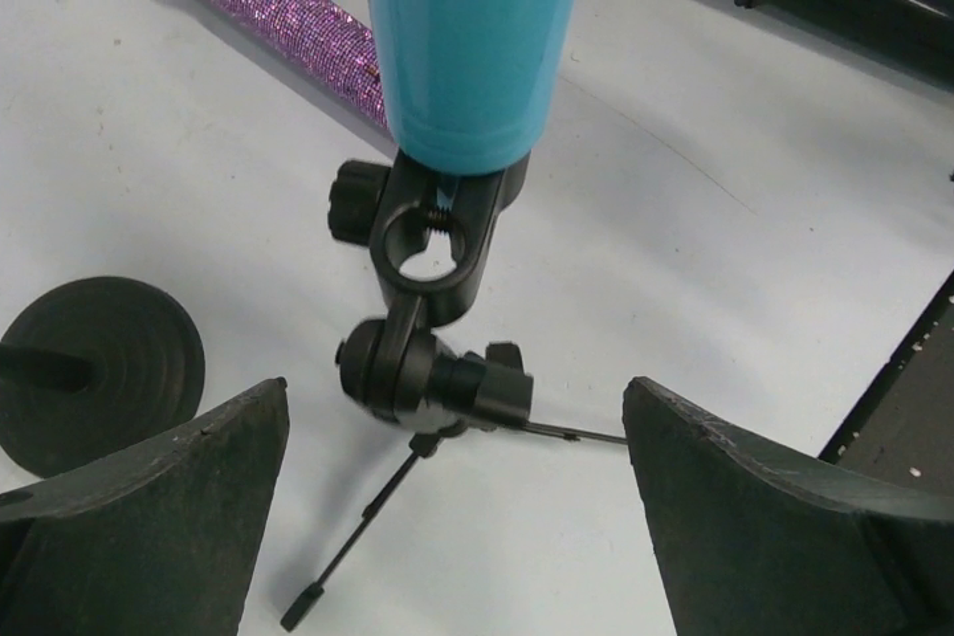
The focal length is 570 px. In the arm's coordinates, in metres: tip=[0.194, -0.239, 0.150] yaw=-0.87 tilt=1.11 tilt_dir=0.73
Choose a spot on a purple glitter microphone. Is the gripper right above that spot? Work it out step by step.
Purple glitter microphone: pixel (306, 27)
Spot straight below the gripper: (455, 391)
Offset right in the picture ≈ -0.086 m
Offset up in the picture ≈ 0.203 m
Picture right, in the arm's axes = (cos(yaw), sin(yaw)) = (cos(-0.87), sin(-0.87)) = (0.645, -0.764)
Picture up, in the arm's axes = (-sin(yaw), cos(yaw)) = (0.764, 0.645)
Move = offset right × picture right + offset up × picture up = -0.086 × (0.645, -0.764) + 0.203 × (0.764, 0.645) = (0.100, 0.197) m
Goal = tip + move = (0.194, -0.239) + (0.100, 0.197) = (0.294, -0.042) m
Length of the move = √(0.100² + 0.197²) = 0.221 m
Lined up (within 0.02 m)? 0.221 ≥ 0.02, so no
